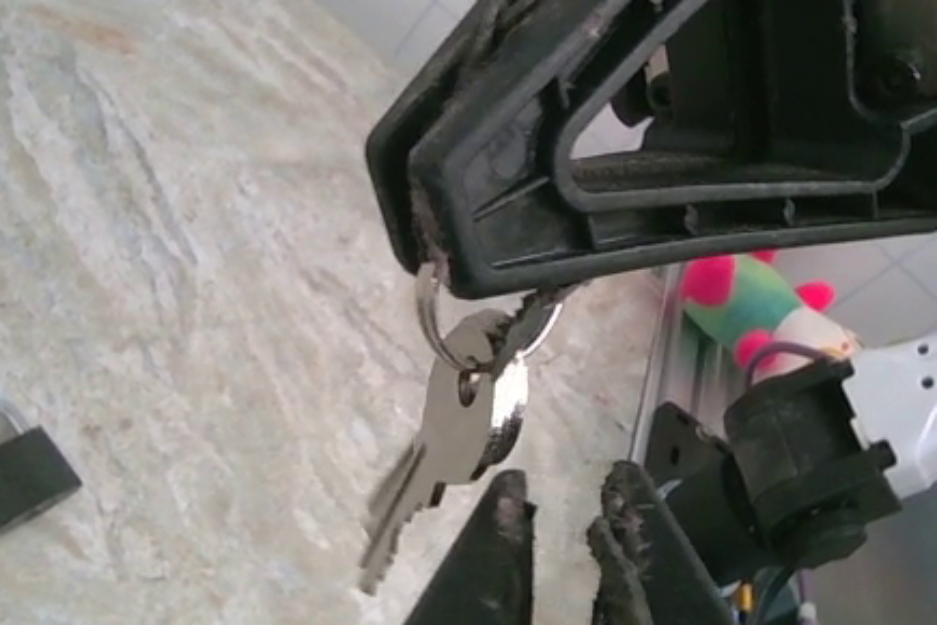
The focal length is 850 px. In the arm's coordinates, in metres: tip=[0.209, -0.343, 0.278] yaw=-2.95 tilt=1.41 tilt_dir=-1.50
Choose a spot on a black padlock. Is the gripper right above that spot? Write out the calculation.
Black padlock: pixel (3, 468)
Spot straight below the gripper: below the image
Error right in the image ≈ -0.061 m
Error up in the image ≈ 0.124 m
Image right, in the arm's axes = (cos(yaw), sin(yaw)) = (cos(-2.95), sin(-2.95)) = (-0.982, -0.190)
Image up, in the arm's axes = (-sin(yaw), cos(yaw)) = (0.190, -0.982)
Move = error right · image right + error up · image up = -0.061 · (-0.982, -0.190) + 0.124 · (0.190, -0.982) = (0.083, -0.110) m
Goal = tip + move = (0.209, -0.343) + (0.083, -0.110) = (0.292, -0.453) m
Length of the move = √(0.083² + (-0.110)²) = 0.138 m
Lined up (within 0.02 m)? 0.138 ≥ 0.02, so no
